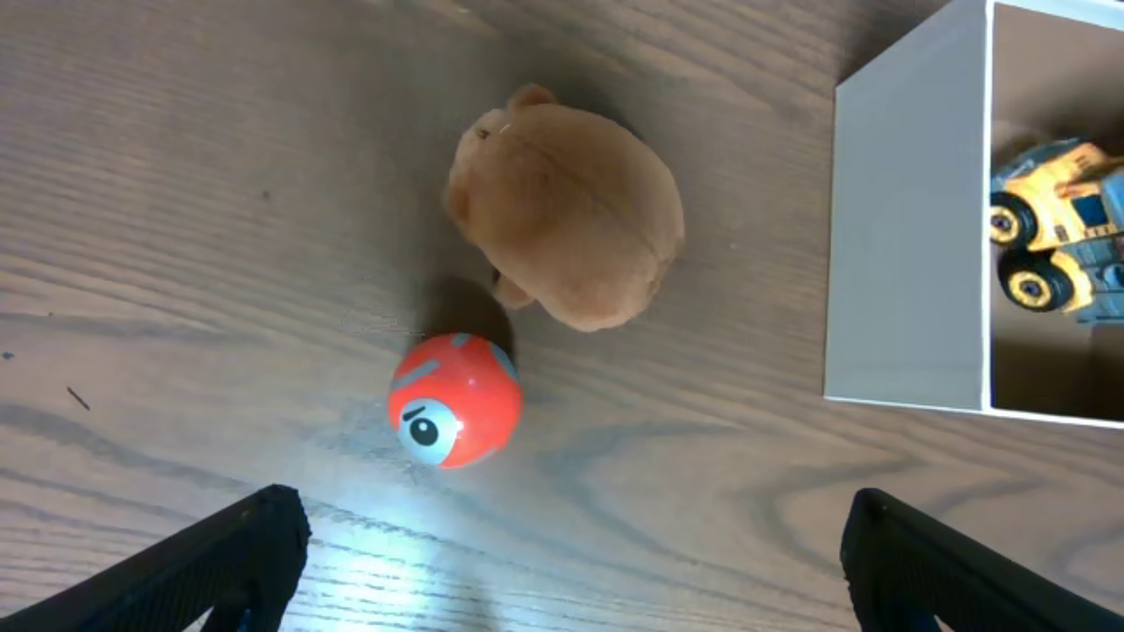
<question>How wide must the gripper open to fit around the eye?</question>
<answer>1.0 in</answer>
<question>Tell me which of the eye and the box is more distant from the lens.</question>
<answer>the box</answer>
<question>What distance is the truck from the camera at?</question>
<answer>11.9 in</answer>
